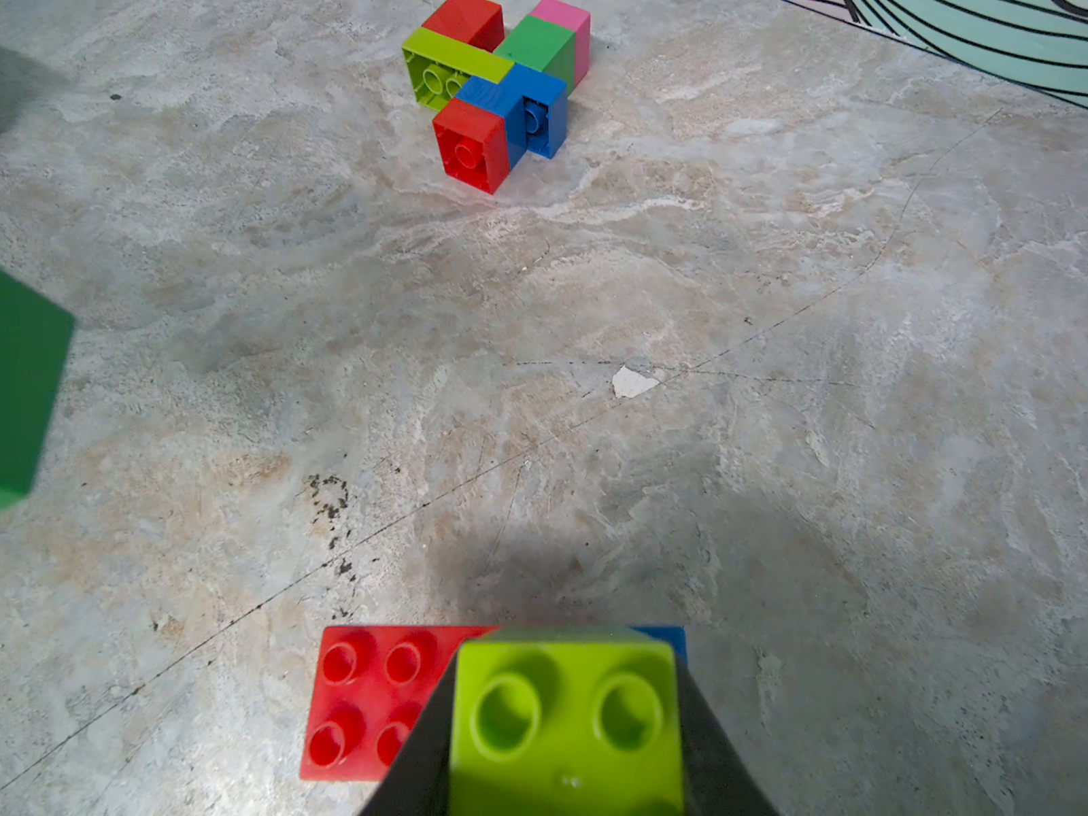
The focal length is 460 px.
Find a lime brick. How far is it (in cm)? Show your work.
Pixel: (564, 704)
Edge pixels: (453, 721), (678, 721)
Size in the image = 678 - 453 = 225 px
Actual size ~ 3.0 cm
Depth = focal length * actual size / size in the image = 460 * 3.0 / 225 = 6.1 cm
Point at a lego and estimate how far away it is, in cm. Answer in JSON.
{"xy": [382, 667], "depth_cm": 11.5}
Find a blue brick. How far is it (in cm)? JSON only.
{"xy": [486, 94], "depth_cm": 24.4}
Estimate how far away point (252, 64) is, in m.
0.303
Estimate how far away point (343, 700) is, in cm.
11.4
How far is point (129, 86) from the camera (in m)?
0.293
